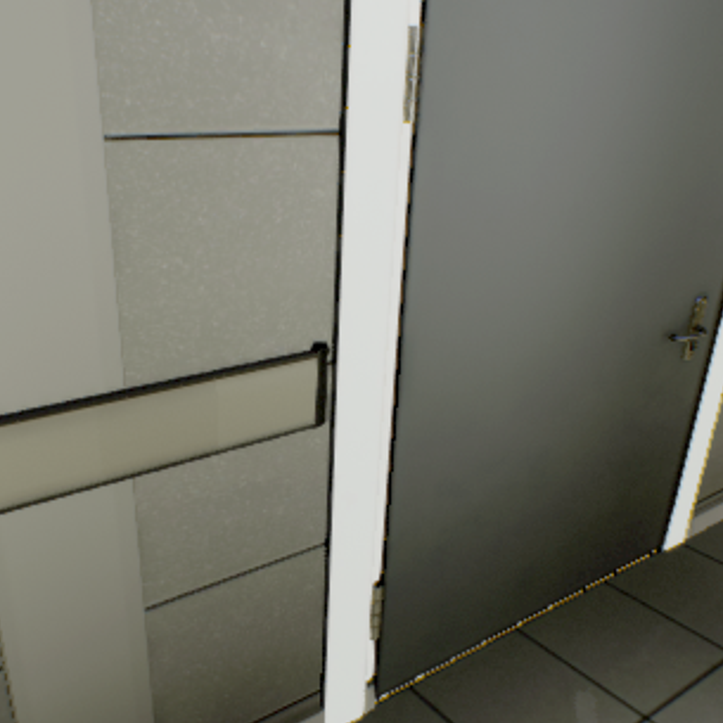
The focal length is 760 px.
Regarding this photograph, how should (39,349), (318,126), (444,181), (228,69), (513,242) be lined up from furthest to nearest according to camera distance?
(513,242) > (444,181) > (318,126) > (228,69) > (39,349)

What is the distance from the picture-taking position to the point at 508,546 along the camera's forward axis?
241 cm

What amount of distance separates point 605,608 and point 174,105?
7.55 feet

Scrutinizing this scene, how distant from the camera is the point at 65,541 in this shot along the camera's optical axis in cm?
140

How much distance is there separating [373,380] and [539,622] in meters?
1.36

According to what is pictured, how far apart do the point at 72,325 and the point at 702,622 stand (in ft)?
8.00

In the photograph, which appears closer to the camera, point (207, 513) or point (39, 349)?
point (39, 349)

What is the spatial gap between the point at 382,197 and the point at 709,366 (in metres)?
1.76

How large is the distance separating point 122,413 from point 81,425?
78mm

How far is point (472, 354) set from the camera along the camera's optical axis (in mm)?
2027

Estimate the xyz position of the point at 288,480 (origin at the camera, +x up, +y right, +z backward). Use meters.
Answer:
(-0.29, -0.18, -1.76)

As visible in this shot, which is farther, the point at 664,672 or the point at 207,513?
the point at 664,672

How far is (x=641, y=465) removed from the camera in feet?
9.21

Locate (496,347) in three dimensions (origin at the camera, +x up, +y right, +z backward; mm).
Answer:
(27, 351, -2082)

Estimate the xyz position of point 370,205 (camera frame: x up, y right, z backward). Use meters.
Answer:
(0.32, 0.01, -1.67)

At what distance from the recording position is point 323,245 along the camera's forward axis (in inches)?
64.6

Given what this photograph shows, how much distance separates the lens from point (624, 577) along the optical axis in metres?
2.96

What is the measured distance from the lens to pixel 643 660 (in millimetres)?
2512

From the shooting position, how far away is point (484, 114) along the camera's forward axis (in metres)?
1.81

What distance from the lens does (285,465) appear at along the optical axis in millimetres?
1745

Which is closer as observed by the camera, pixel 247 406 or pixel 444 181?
pixel 247 406

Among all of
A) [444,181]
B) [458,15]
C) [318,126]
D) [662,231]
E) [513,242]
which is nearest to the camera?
[318,126]

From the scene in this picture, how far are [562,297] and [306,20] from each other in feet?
3.56
